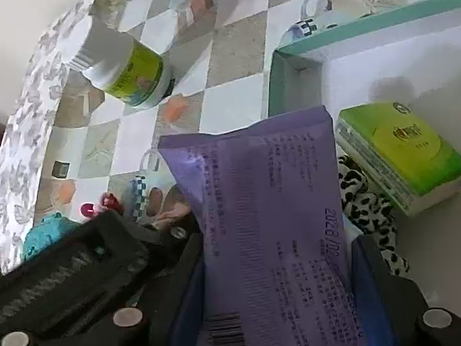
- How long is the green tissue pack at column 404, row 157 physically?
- 0.067 m
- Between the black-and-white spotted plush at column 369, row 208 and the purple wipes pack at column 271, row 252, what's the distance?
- 0.088 m
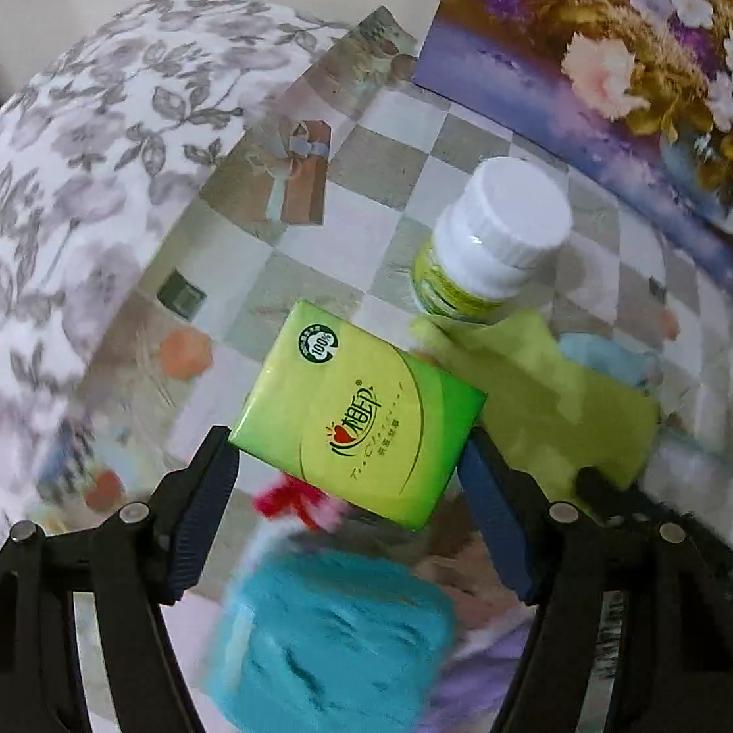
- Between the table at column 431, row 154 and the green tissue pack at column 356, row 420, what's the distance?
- 0.251 m
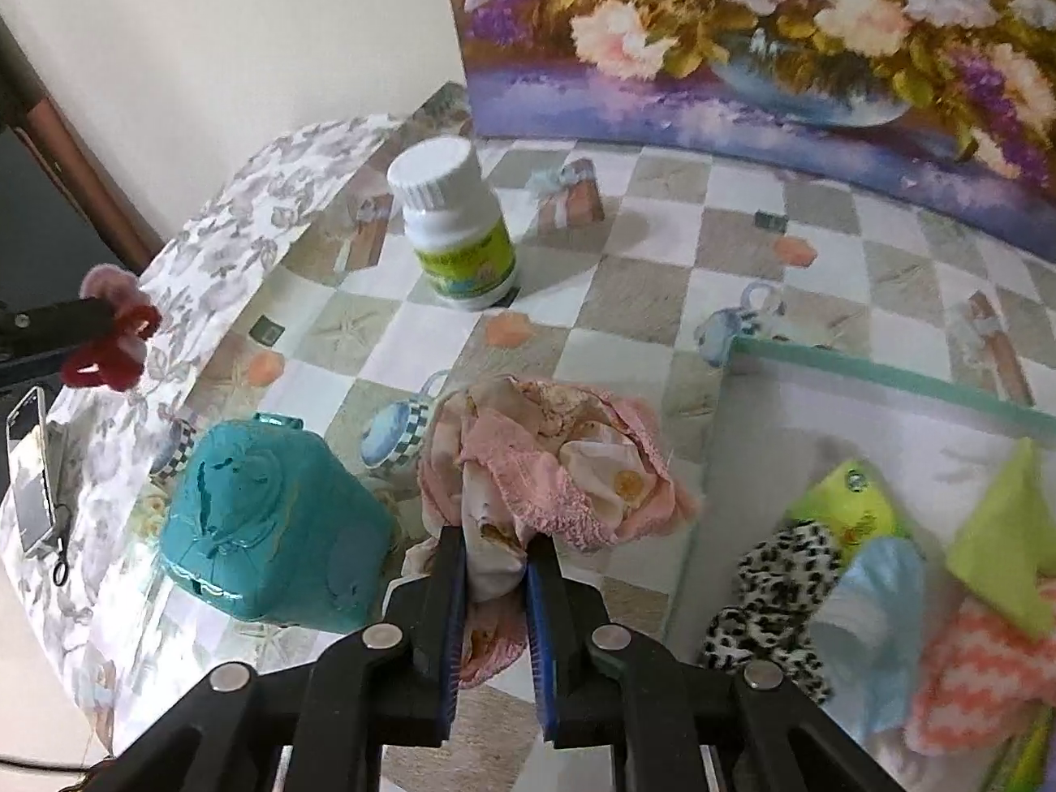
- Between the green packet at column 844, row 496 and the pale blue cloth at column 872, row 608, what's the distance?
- 0.065 m
